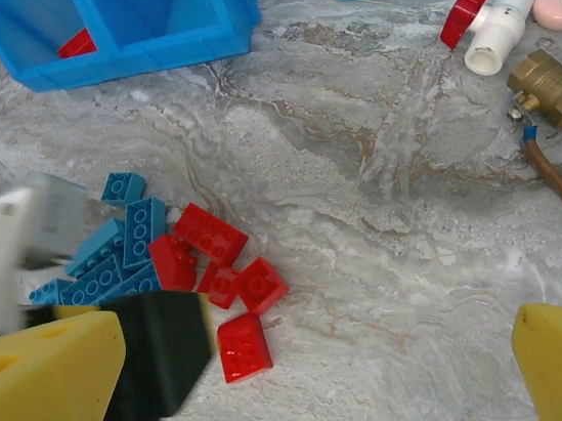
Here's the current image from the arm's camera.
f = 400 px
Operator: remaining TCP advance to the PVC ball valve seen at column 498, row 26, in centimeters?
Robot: 27.2 centimeters.
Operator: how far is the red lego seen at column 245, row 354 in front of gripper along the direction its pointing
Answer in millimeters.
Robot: 143 millimeters.
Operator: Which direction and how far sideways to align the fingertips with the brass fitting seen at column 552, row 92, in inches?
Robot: Right 6.9 inches.
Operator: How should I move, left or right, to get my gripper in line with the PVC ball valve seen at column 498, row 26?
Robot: Right.
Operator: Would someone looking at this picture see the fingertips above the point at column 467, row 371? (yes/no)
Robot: Yes.
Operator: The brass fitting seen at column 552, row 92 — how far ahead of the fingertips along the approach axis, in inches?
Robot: 8.6 inches.
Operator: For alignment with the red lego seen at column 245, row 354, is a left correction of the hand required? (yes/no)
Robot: Yes.
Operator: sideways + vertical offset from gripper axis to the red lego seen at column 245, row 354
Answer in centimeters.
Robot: Left 5.2 centimeters, then down 17.7 centimeters.
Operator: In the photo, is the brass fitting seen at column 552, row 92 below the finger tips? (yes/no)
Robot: No.
